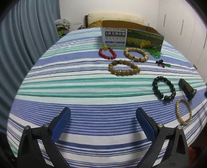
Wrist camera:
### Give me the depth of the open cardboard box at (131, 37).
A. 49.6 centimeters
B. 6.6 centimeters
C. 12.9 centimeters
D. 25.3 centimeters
D

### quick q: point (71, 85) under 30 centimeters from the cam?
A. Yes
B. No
A

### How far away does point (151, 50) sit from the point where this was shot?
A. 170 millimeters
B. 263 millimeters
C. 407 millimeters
B

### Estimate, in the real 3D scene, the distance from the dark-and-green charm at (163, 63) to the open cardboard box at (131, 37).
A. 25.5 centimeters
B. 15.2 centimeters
B

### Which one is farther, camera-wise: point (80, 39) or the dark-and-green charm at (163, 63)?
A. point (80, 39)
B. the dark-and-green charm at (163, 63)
A

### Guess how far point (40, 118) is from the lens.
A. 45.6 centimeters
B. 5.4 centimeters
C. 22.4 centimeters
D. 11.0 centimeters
D

